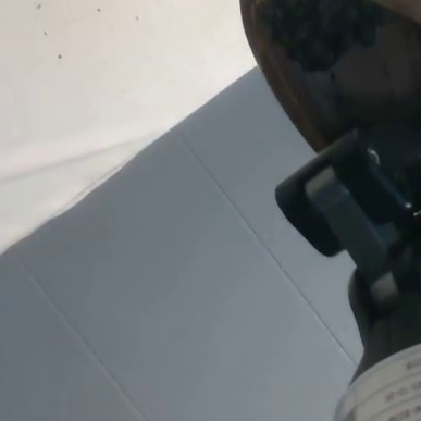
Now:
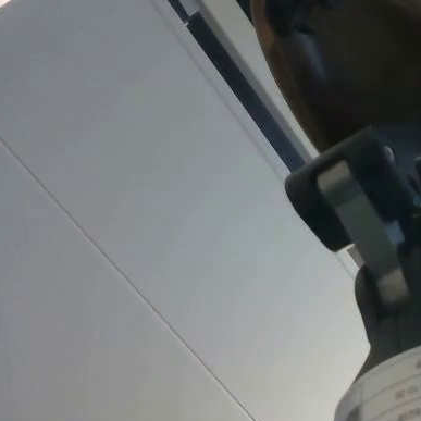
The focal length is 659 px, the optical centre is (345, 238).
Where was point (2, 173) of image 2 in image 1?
[244, 249]
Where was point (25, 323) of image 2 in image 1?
[256, 388]
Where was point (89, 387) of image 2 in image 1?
out of view
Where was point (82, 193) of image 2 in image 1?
[309, 268]
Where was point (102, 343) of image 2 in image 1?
[322, 414]
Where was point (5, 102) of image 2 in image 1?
[249, 187]
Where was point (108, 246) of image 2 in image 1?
[330, 319]
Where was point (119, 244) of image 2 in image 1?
[340, 318]
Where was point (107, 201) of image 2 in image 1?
[330, 276]
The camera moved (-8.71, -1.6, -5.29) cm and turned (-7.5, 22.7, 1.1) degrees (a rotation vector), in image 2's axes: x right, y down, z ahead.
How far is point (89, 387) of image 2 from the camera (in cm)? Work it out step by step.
In image 1: out of view, so can't triangulate
Estimated depth ~ 131.7 cm
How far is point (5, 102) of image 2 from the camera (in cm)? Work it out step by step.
In image 1: (249, 187)
Lens distortion: too large to triangulate
Estimated depth ~ 115.6 cm
